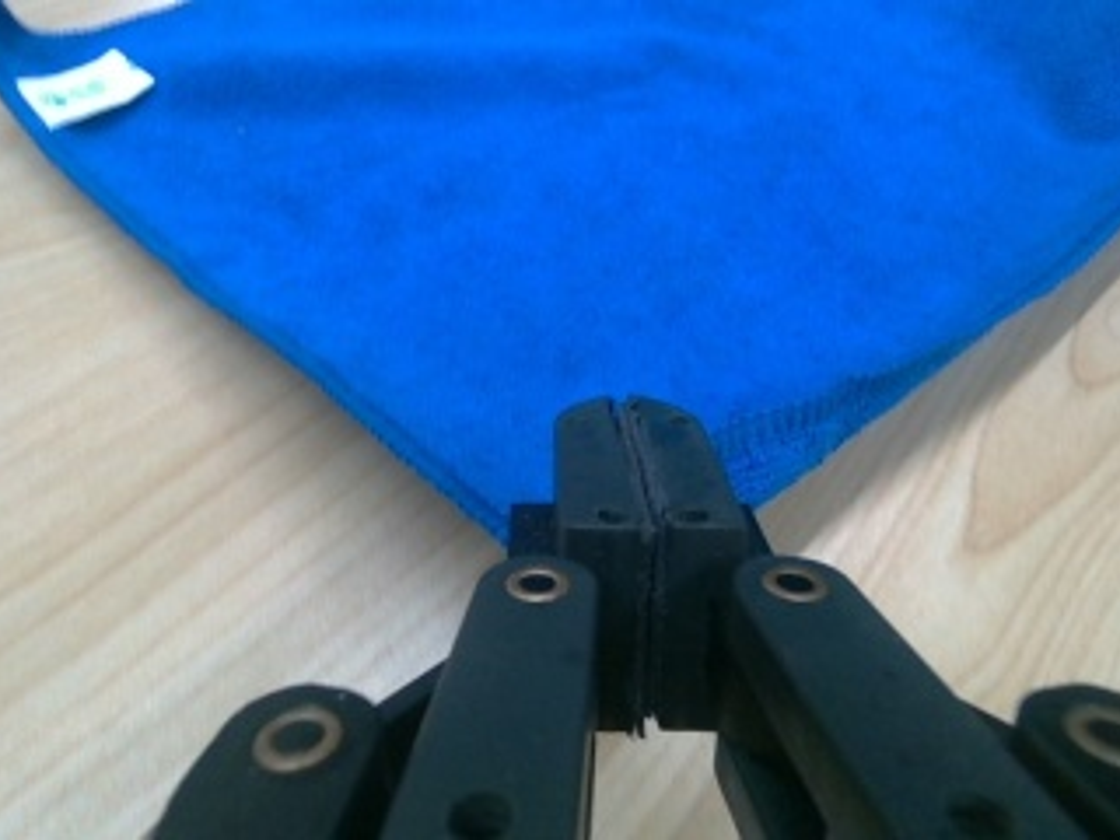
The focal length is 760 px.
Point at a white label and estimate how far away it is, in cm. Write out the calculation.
Pixel: (71, 96)
Edge pixels: (31, 105), (145, 70)
Span in the image = sqrt((145 - 31)^2 + (105 - 70)^2) = 119 px
Physical span ≈ 3.4 cm
Depth = focal length * physical span / span in the image = 760 * 3.4 / 119 = 21.7 cm
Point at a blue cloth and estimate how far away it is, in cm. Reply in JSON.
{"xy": [533, 204], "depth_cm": 20.6}
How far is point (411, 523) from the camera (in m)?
0.16
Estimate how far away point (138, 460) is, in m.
0.17
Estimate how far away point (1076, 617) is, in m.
0.15
